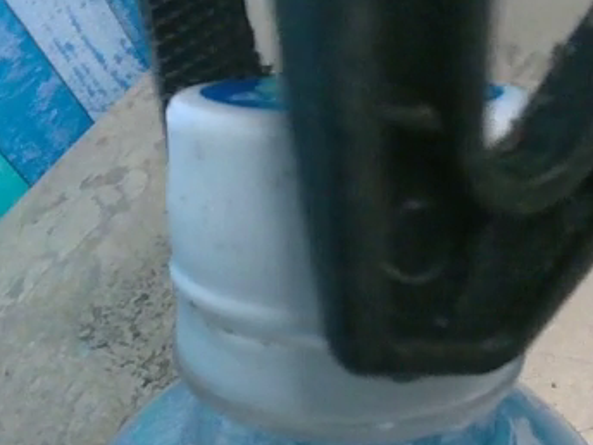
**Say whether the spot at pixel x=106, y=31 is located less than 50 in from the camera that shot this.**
Yes

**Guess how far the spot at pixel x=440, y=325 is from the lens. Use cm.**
The distance from the camera to the spot at pixel x=440, y=325 is 4.9 cm.

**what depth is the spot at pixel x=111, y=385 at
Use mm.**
Measured from the camera, the spot at pixel x=111, y=385 is 388 mm away.

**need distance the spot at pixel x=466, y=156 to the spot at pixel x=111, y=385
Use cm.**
The distance from the spot at pixel x=466, y=156 to the spot at pixel x=111, y=385 is 37.5 cm.

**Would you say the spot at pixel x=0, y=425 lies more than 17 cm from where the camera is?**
Yes

